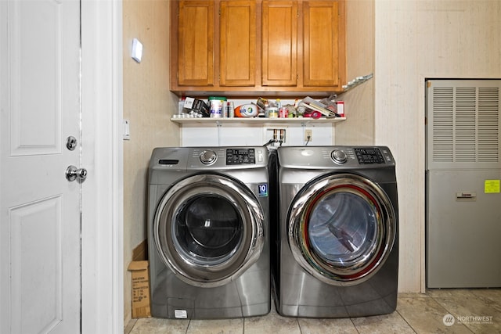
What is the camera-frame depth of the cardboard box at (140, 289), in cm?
157.9
